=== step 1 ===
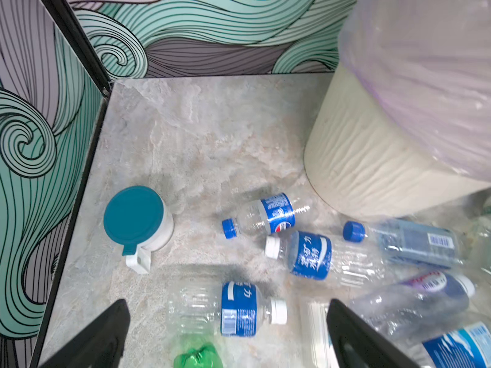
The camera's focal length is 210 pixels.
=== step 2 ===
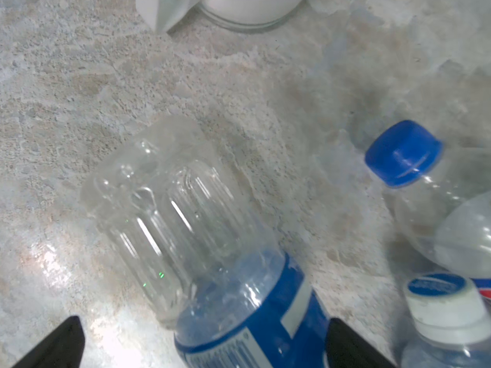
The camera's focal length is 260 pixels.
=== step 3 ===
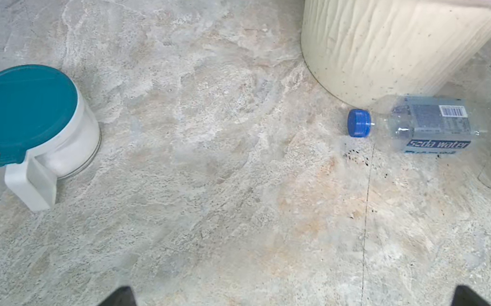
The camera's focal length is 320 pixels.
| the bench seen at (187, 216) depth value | 359 millimeters. |
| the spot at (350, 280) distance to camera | 331 millimeters. |
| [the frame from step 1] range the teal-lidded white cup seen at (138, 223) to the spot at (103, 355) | 234 millimeters. |
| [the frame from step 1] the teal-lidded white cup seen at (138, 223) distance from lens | 280 millimeters. |
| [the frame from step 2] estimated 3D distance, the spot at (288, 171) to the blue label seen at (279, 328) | 89 millimeters. |
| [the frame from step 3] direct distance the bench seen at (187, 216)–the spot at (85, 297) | 104 millimeters. |
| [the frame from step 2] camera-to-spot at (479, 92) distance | 203 millimeters. |
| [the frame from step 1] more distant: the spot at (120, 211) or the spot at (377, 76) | The spot at (120, 211). |
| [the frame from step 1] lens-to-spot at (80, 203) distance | 377 millimeters. |
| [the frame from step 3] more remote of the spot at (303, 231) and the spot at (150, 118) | The spot at (150, 118). |
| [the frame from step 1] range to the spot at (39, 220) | 331 millimeters. |
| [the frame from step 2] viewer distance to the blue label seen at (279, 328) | 97 millimeters. |
